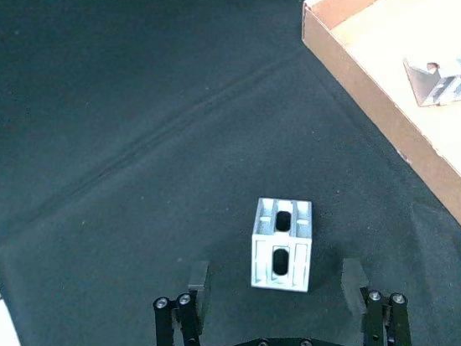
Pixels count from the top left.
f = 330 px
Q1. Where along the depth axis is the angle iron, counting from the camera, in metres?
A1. 0.186 m

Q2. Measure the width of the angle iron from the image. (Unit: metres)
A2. 0.034 m

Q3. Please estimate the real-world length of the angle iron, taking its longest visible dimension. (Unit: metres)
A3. 0.055 m

